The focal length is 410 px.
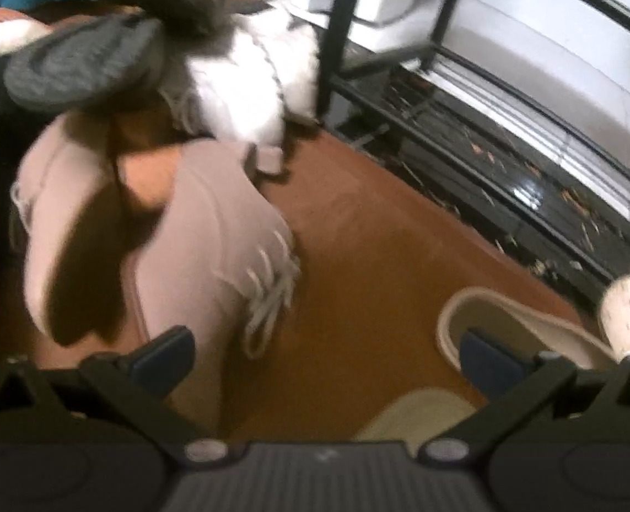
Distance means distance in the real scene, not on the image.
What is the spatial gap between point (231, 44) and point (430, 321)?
287mm

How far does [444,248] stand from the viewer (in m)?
0.360

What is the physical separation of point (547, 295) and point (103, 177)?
15.24 inches

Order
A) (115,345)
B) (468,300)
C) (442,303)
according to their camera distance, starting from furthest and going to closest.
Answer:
1. (442,303)
2. (468,300)
3. (115,345)

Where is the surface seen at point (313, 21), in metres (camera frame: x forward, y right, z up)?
(0.678, -0.004, 0.438)

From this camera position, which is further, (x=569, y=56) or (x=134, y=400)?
(x=569, y=56)

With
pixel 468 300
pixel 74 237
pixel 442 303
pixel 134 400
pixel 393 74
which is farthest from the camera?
pixel 393 74

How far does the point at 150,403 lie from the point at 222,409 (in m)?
0.174

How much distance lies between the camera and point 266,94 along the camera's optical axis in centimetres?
30.9

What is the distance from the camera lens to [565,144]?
0.575 m

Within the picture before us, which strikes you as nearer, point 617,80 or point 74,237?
point 74,237

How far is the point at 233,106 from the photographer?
0.313m

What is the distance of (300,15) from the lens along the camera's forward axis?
69.1cm

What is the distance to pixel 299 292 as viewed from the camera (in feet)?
0.982

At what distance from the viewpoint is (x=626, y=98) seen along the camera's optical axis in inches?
40.56

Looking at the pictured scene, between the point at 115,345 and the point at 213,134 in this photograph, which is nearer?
the point at 115,345

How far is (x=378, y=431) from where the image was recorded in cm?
24.0

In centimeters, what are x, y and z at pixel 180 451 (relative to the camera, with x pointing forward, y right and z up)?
(6.1, -2.3, -3.3)

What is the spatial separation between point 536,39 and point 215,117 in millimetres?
1326

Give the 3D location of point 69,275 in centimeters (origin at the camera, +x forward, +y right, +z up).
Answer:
(18.6, -12.8, -1.2)

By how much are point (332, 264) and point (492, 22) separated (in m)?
1.213

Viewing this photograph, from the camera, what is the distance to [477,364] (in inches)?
4.61

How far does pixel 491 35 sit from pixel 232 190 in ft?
3.481
